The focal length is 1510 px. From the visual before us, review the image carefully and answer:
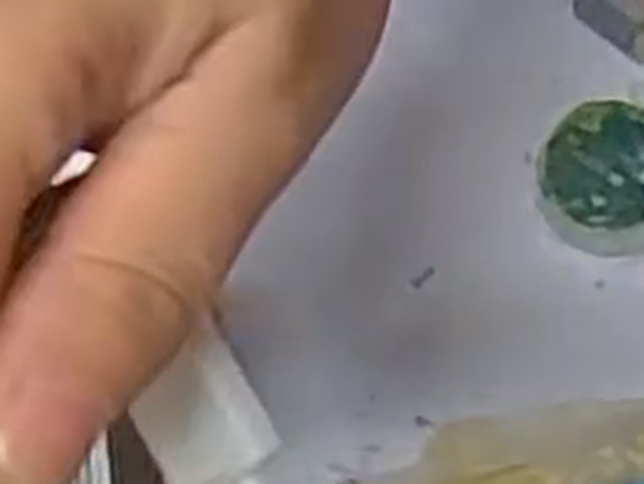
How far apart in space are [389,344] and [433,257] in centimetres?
2.4

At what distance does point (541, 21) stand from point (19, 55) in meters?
0.231

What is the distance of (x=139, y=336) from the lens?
18.1cm

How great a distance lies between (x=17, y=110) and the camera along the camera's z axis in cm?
17.3

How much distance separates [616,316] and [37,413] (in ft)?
0.658

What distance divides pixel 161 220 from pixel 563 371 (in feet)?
0.596

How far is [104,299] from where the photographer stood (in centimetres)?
17.9

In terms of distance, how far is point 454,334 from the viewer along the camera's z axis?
35.0 cm

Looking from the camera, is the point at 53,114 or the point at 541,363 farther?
the point at 541,363

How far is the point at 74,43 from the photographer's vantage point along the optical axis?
17.5 cm

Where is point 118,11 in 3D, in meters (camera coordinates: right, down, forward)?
(-0.024, -0.027, 0.177)

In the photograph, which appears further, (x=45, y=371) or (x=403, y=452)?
(x=403, y=452)

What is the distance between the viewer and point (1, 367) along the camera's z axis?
0.573 ft

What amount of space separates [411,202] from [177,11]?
0.185 metres

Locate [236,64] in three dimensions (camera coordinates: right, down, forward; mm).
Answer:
(-11, -22, 188)

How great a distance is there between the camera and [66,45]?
0.175 meters

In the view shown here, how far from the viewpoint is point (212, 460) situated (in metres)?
0.205

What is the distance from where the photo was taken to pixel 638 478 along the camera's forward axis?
0.961ft

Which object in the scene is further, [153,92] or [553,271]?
[553,271]

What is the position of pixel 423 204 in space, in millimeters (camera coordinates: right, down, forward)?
(24, -9, 362)
